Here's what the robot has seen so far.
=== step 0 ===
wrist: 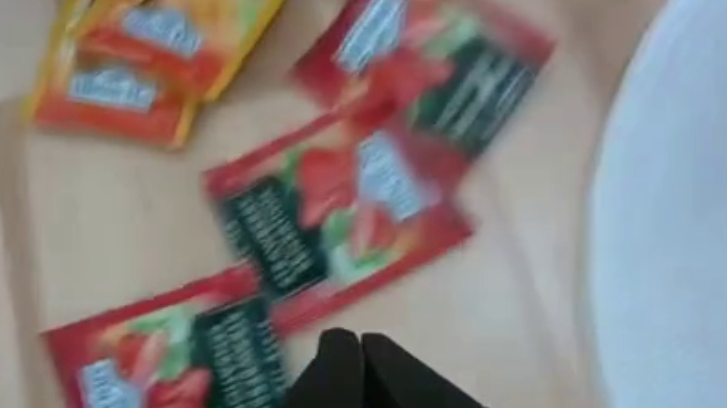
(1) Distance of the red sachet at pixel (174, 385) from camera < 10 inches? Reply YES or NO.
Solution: YES.
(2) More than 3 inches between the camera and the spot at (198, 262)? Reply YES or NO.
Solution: YES.
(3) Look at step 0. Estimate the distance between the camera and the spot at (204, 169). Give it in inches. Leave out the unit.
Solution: 8.2
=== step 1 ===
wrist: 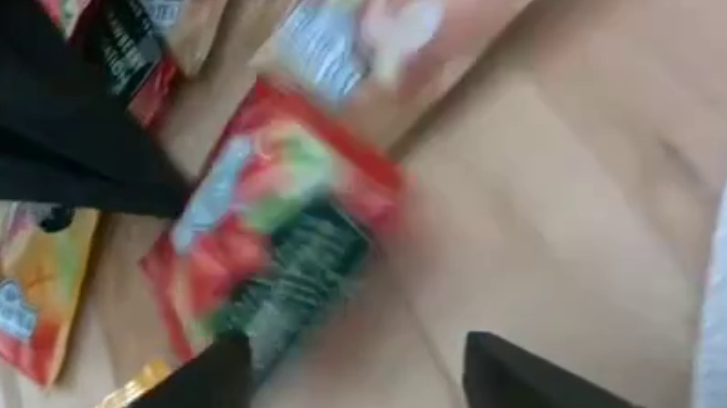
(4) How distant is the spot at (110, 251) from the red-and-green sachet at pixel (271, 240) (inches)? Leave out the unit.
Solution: 2.8
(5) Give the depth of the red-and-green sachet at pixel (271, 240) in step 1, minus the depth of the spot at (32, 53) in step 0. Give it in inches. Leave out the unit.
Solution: -3.7
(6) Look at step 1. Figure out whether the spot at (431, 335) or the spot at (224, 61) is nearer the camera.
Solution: spot at (431, 335)
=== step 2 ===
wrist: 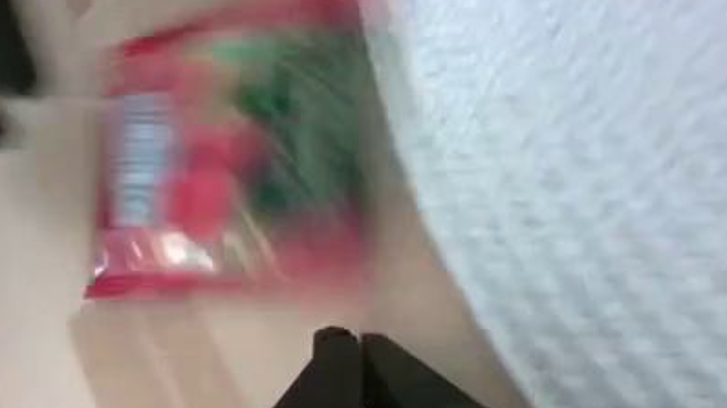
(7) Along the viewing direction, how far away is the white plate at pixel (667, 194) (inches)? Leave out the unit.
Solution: 3.7
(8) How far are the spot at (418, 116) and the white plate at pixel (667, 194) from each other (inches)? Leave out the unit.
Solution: 1.7
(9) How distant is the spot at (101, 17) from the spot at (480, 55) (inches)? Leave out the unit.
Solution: 4.1
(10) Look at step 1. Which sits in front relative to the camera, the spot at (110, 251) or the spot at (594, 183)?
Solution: spot at (594, 183)
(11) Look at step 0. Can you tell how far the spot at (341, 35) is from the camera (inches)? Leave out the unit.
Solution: 8.9
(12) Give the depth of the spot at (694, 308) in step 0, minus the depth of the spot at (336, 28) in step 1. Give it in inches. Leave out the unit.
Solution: 2.0
